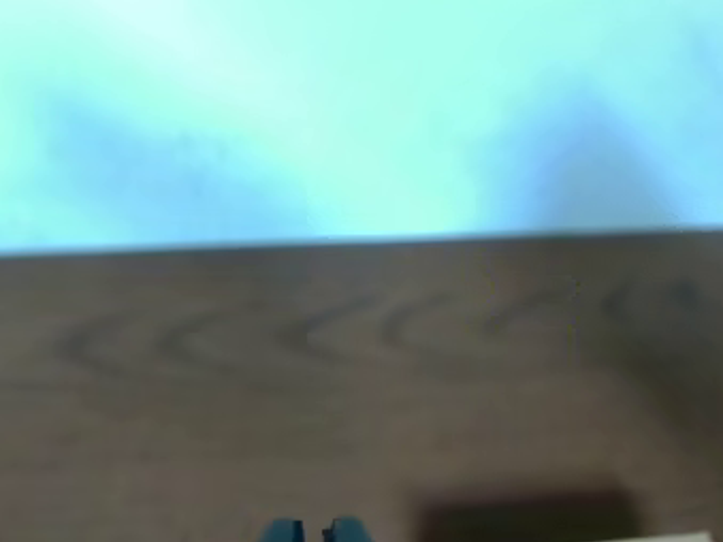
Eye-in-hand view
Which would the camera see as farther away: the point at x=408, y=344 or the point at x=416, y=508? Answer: the point at x=408, y=344
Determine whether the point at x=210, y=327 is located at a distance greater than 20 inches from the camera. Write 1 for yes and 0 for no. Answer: 1
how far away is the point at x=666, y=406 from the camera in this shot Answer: 27.0 inches
